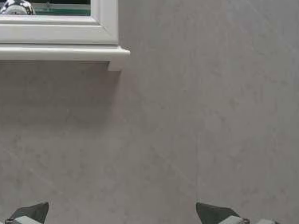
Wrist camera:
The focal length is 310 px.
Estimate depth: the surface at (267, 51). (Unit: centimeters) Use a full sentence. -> In camera coordinates, the surface at (267, 51) has a depth of 74.3 centimeters.
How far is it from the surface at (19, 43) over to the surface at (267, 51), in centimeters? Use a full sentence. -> Measured in 3D, the distance from the surface at (19, 43) to the surface at (267, 51) is 53.0 centimeters.
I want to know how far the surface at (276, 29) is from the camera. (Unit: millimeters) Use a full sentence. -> The camera is separated from the surface at (276, 29) by 750 millimeters.
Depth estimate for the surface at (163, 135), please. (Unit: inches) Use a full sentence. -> From the viewpoint of this photo, the surface at (163, 135) is 26.8 inches away.
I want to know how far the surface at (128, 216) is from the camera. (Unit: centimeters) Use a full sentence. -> The surface at (128, 216) sits 65.5 centimeters from the camera.
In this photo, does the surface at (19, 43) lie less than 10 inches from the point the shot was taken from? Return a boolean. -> False
